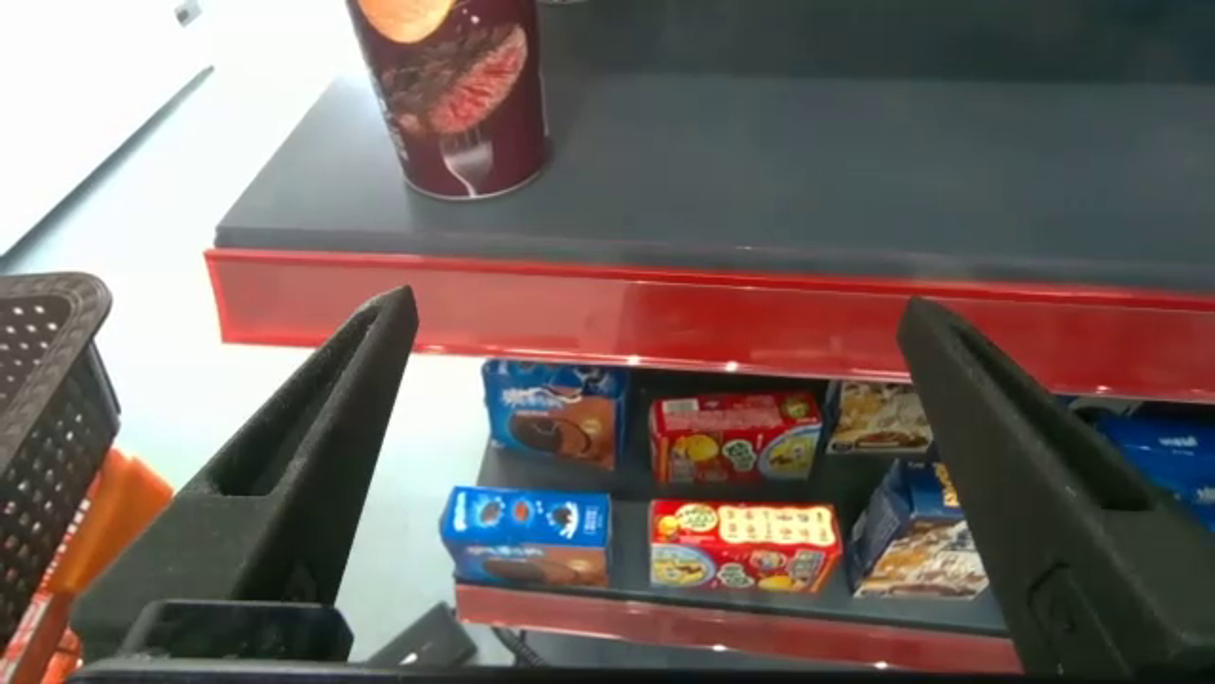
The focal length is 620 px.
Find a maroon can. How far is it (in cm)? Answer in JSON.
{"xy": [448, 48], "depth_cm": 20.6}
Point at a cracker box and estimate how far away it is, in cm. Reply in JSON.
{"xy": [724, 544], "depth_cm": 48.3}
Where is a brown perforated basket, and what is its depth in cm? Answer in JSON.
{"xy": [57, 392], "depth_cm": 27.2}
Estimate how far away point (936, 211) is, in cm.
23.5
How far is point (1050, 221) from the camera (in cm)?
23.1
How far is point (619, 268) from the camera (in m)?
0.228
